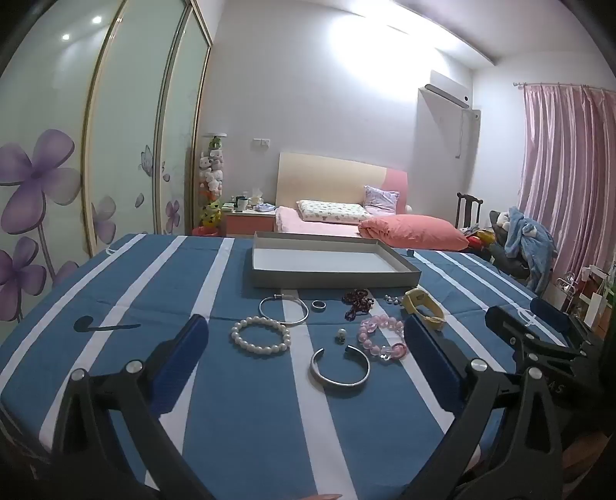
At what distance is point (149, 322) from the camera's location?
25.4 cm

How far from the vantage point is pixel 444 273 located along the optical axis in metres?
0.537

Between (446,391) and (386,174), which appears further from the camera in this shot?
(386,174)

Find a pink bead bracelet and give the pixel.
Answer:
(381, 339)

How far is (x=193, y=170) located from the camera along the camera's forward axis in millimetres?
2076

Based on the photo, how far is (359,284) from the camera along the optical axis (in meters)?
0.417

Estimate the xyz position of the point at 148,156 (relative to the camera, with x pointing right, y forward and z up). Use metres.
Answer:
(-1.024, 1.179, 0.606)

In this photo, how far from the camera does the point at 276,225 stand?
6.747 feet

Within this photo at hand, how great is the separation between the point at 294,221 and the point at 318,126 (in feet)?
3.618

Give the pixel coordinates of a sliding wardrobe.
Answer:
(58, 173)

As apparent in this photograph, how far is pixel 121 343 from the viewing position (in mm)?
204

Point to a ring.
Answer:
(318,305)

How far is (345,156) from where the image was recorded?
239.6 cm

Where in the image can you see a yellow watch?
[424, 312]

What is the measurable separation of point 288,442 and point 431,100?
3.416 meters

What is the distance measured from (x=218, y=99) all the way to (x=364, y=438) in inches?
104.27

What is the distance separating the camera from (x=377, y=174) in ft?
8.043

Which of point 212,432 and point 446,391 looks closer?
point 446,391

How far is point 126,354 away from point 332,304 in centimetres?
30.6

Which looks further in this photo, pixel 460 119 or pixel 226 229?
pixel 460 119

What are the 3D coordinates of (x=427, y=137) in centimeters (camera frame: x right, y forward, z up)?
(152.4, 246.7, 144.4)

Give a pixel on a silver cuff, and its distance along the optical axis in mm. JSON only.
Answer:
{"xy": [340, 367], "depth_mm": 241}

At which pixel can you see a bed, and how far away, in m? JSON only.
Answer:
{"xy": [347, 223], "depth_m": 2.096}
